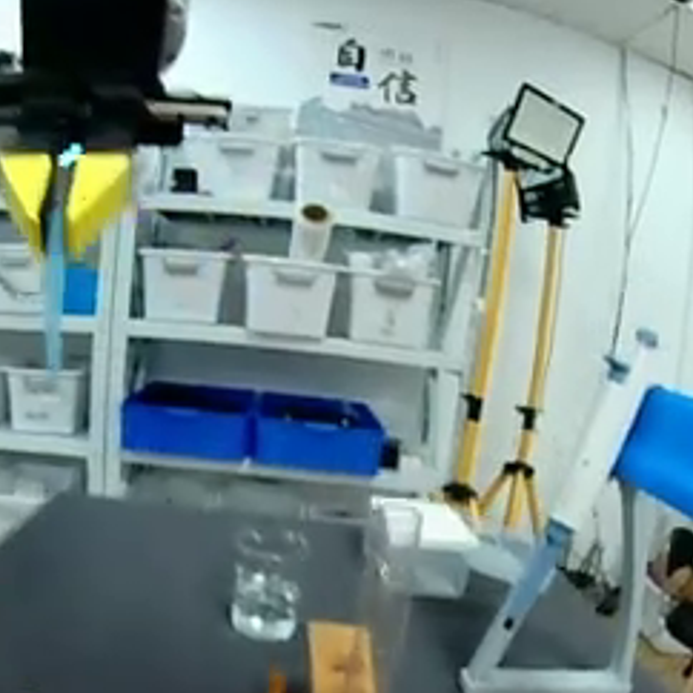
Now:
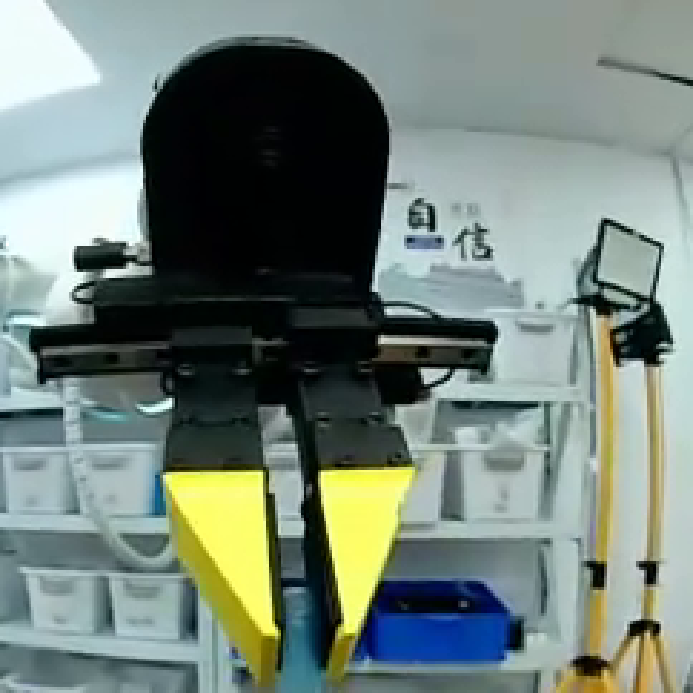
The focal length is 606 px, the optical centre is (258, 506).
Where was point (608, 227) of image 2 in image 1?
[527, 91]
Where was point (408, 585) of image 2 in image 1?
[293, 398]
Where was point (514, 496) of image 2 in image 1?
[400, 323]
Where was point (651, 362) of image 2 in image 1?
[555, 224]
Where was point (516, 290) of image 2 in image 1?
[434, 137]
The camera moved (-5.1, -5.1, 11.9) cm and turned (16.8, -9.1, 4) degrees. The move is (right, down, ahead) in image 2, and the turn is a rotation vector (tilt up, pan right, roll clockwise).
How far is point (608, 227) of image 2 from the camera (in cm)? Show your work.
Match in image 1: (527, 91)
Lens distortion: too large to triangulate
Estimated depth ≈ 133.7 cm
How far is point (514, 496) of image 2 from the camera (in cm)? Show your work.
Match in image 1: (400, 323)
Lens distortion: too large to triangulate
Estimated depth ≈ 170.8 cm
